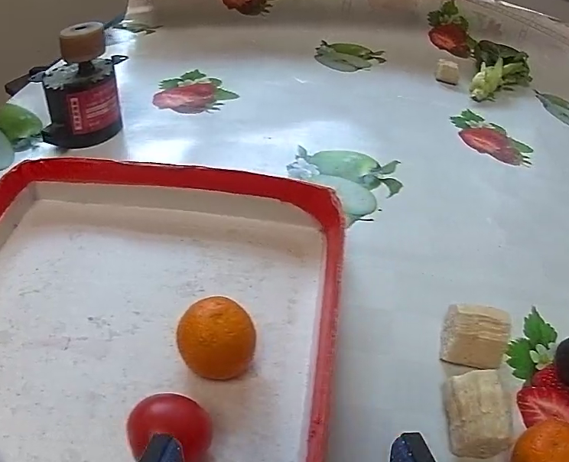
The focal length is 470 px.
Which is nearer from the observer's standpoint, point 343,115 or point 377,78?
point 343,115

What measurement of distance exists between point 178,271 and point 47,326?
7.4cm

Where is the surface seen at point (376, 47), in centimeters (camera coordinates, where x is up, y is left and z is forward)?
(22.5, -10.9, 53.5)

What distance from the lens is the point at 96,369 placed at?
0.640 ft

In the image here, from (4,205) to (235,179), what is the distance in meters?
0.14

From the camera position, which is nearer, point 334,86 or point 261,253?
point 261,253

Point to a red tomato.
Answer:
(172, 429)

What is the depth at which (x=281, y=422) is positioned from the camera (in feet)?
0.61

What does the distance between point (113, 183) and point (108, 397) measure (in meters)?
0.14

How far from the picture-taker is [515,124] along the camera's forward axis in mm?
426

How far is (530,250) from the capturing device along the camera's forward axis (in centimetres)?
28.4

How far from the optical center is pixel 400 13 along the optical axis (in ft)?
1.84

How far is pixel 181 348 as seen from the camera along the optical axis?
0.19m

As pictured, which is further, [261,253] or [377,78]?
[377,78]

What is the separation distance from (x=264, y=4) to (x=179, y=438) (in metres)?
0.54

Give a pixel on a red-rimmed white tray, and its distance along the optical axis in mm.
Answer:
(330, 295), 212 mm

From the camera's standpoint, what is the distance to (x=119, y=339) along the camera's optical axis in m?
0.21

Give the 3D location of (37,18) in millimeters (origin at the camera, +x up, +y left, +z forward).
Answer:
(732, 786, 1280)

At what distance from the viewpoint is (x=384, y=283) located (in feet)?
0.82
